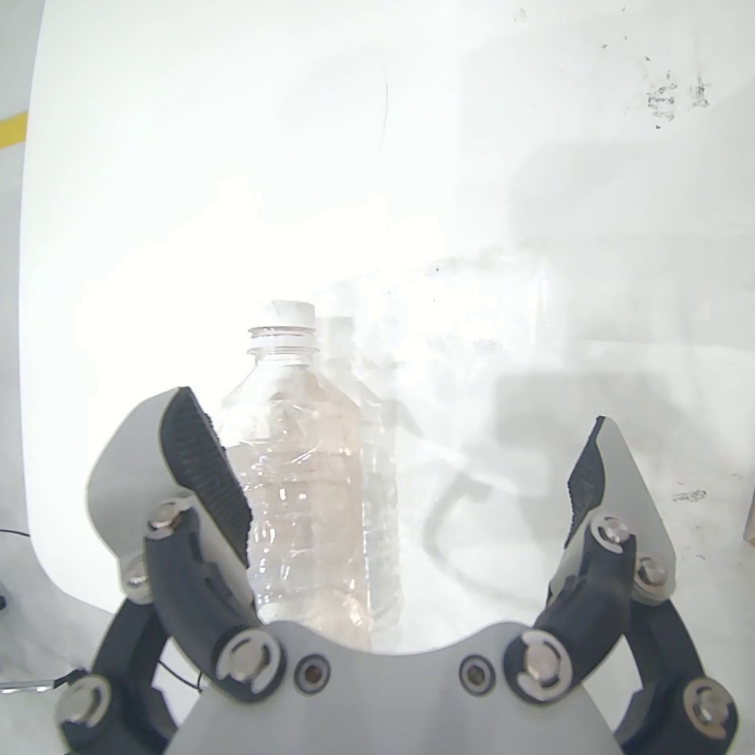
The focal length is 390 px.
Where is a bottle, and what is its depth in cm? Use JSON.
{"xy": [338, 331], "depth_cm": 20.0}
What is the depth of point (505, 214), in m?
0.172
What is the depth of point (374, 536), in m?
0.203
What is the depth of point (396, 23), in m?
0.176
